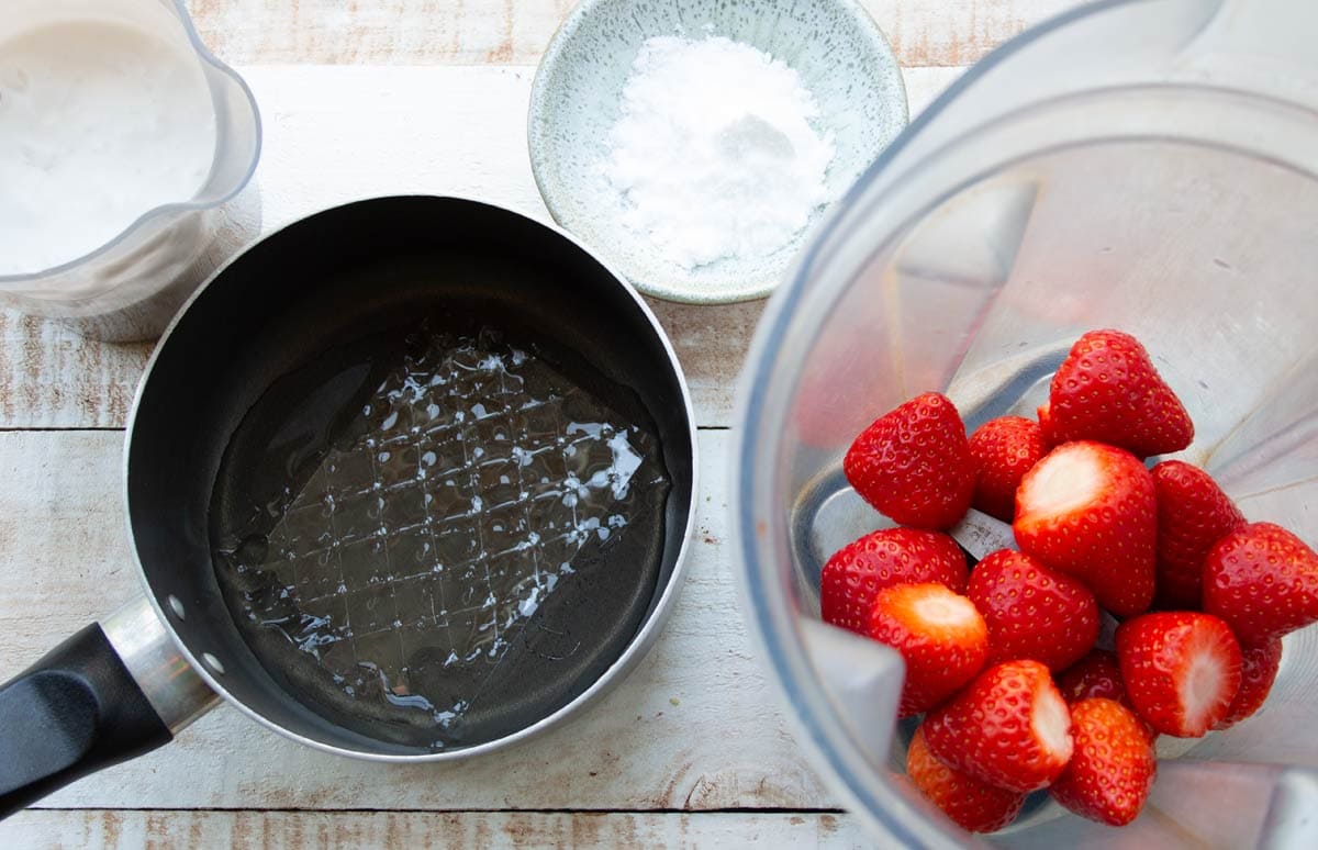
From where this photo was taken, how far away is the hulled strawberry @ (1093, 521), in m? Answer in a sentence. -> Looking through the camera, the hulled strawberry @ (1093, 521) is about 0.421 meters away.
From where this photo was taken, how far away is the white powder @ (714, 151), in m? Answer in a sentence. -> Looking through the camera, the white powder @ (714, 151) is about 0.525 meters away.
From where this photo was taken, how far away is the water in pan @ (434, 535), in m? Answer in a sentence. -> Looking through the camera, the water in pan @ (434, 535) is about 0.506 meters away.
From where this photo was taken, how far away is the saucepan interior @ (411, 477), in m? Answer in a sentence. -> Looking through the camera, the saucepan interior @ (411, 477) is about 0.510 meters away.
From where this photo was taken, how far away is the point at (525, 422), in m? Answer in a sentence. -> Looking through the camera, the point at (525, 422) is about 0.514 meters away.
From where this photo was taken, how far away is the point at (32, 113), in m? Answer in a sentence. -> Looking through the camera, the point at (32, 113) is about 0.504 meters away.
